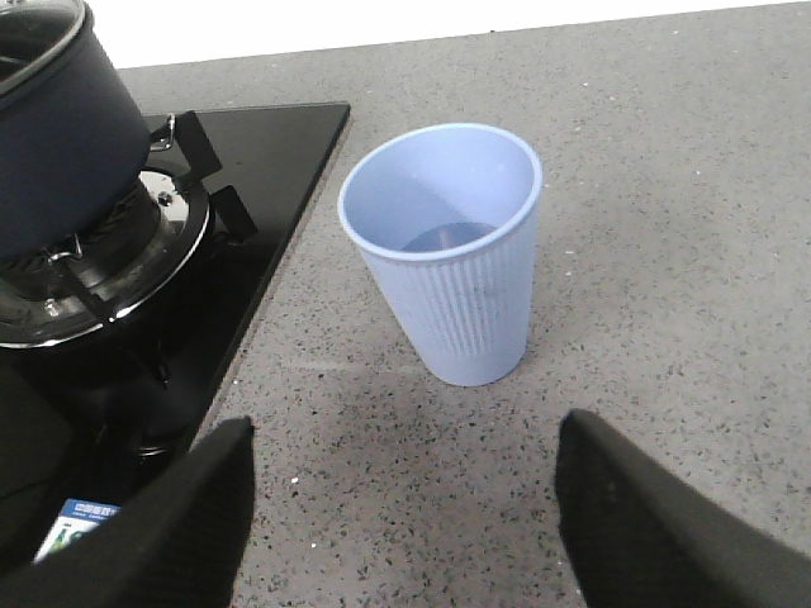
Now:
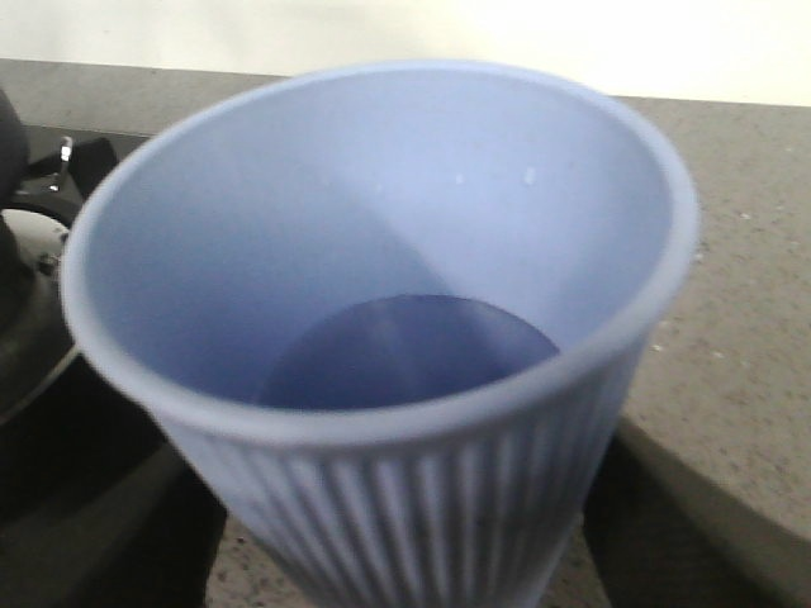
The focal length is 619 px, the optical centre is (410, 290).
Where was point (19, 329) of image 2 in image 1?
[161, 236]
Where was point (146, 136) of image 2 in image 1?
[201, 111]
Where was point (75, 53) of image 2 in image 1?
[129, 60]
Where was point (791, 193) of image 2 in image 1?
[643, 77]
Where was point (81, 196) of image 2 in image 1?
[181, 151]
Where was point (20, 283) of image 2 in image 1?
[154, 210]
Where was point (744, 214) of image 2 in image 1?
[610, 97]
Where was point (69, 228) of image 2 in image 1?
[170, 177]
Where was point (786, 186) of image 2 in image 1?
[641, 73]
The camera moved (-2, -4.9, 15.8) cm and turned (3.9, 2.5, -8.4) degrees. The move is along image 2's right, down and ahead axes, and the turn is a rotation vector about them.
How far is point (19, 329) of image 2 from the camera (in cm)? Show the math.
Match in image 1: (161, 236)
Lens distortion: small
With the camera's turn undone = (161, 236) rotated by (-3.9, -2.5, 8.4) degrees = (138, 239)
Disparity in x = 138 - 19 = 119 px
Pixels from centre = 138 - 410 = -272 px
Depth = (focal length · move right - pixels from centre · move ahead) / disparity = (619 · (-2) - (-272) · 15.8) / 119 = (-1238 - (-4297.6)) / 119 = 3059.6 / 119 = 25.7 cm
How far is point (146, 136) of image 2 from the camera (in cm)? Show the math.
Match in image 1: (201, 111)
Lens distortion: small
With the camera's turn undone = (201, 111) rotated by (-3.9, -2.5, 8.4) degrees = (200, 123)
Disparity in x = 200 - 146 = 54 px
Pixels from centre = 200 - 410 = -210 px
Depth = (focal length · move right - pixels from centre · move ahead) / disparity = (619 · (-2) - (-210) · 15.8) / 54 = (-1238 - (-3318)) / 54 = 2080 / 54 = 38.5 cm
